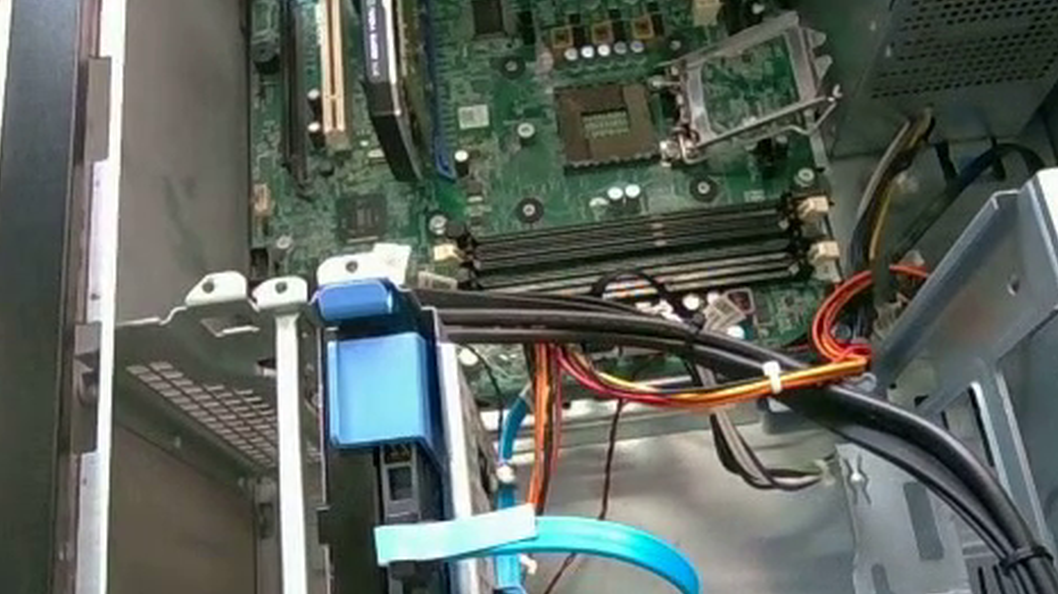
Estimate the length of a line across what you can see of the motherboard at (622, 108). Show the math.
Physical size ≈ 25.4 cm
Edges: (251, 108), (827, 108)
Size in pixels = 827 - 251 = 576 px
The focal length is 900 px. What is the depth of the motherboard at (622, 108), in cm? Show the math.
Depth = focal length · physical size / size in pixels = 900 · 25.4 / 576 = 39.7 cm
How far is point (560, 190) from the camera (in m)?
0.39
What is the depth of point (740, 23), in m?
0.41
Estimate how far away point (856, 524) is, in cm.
29.8
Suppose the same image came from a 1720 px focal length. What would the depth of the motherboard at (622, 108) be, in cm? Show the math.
Depth = focal length · physical size / size in pixels = 1720 · 25.4 / 576 = 75.8 cm
